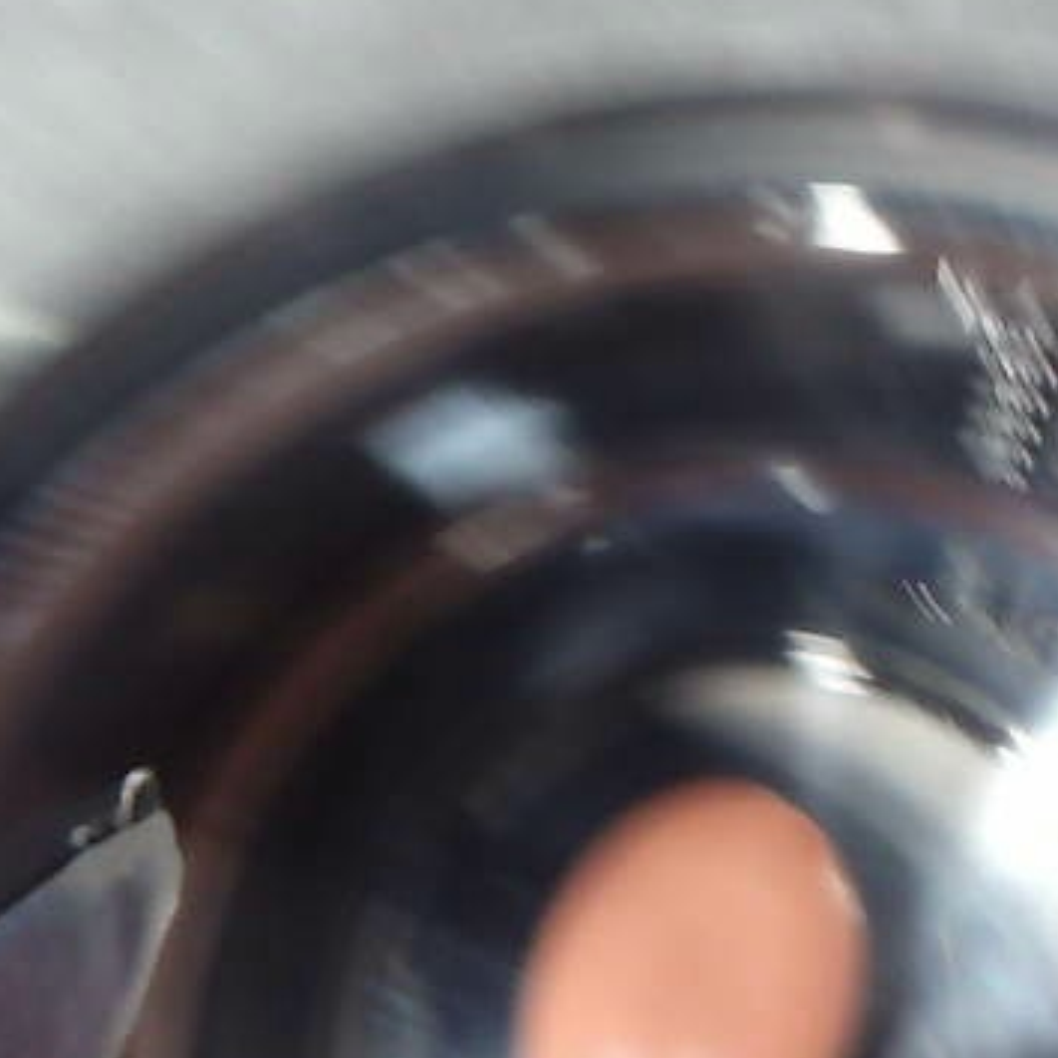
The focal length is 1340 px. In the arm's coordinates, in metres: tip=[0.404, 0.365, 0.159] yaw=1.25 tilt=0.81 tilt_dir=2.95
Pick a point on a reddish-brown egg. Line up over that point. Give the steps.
Reddish-brown egg: at (694, 975)
Spot straight below the gripper: (669, 898)
Offset right in the picture ≈ 0.003 m
Offset up in the picture ≈ -0.010 m
Picture right, in the arm's axes = (cos(yaw), sin(yaw)) = (cos(1.25), sin(1.25)) = (0.315, 0.949)
Picture up, in the arm's axes = (-sin(yaw), cos(yaw)) = (-0.949, 0.315)
Move = offset right × picture right + offset up × picture up = 0.003 × (0.315, 0.949) + (-0.010) × (-0.949, 0.315) = (0.010, 0.000) m
Goal = tip + move = (0.404, 0.365) + (0.010, 0.000) = (0.414, 0.365) m
Distance to move = √(0.010² + 0.000²) = 0.010 m
Lined up already (within 0.02 m)? 0.010 < 0.02, so yes
